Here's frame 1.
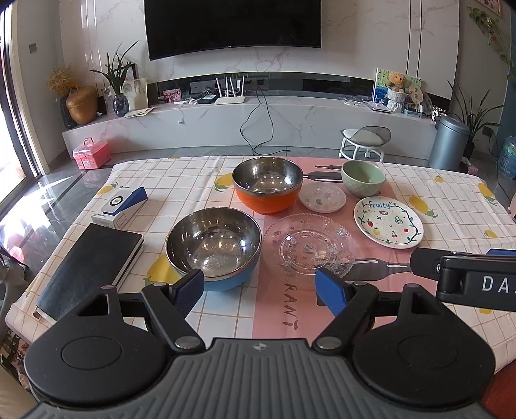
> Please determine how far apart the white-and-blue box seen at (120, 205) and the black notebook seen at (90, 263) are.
0.145 m
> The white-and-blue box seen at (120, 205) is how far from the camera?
0.428 m
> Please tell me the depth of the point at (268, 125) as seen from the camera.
1.491 m
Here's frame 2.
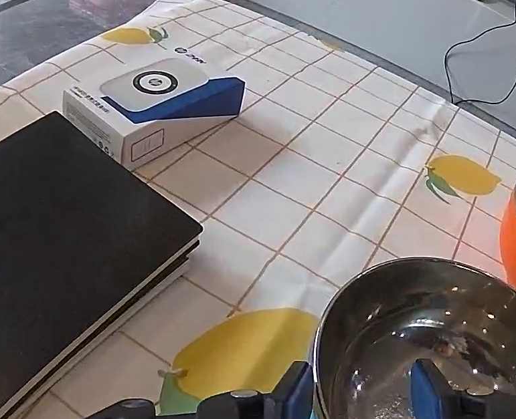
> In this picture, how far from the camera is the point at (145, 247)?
0.248 m
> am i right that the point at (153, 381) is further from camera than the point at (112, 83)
no
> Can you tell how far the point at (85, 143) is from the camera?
0.290 m
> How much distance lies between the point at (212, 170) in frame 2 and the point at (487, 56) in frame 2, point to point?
1.224 m
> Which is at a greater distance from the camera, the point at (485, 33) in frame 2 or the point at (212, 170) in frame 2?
the point at (485, 33) in frame 2
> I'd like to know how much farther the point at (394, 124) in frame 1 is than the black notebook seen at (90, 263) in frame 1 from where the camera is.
1.039 m
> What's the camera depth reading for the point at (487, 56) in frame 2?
1.273 m
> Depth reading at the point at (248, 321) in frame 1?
0.284 m
